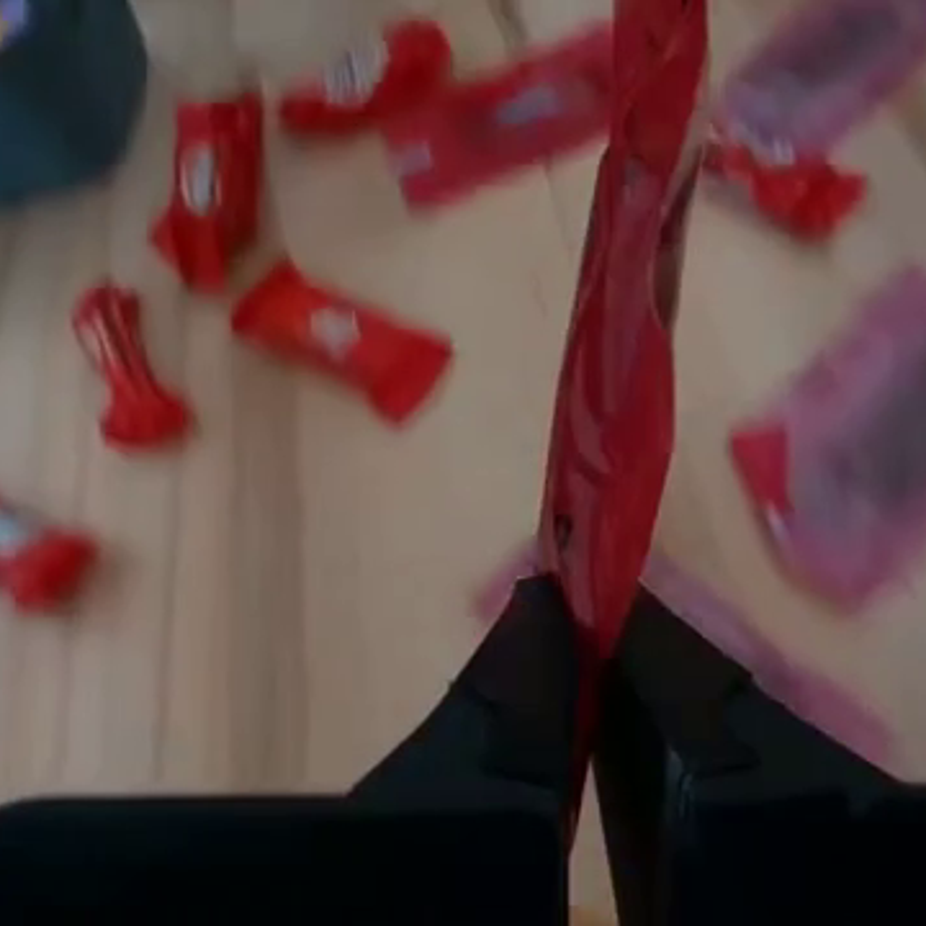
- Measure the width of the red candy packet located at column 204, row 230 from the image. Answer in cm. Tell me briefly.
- Roughly 3.6 centimetres.
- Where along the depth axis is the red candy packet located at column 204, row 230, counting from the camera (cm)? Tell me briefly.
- Looks like 34.6 centimetres.
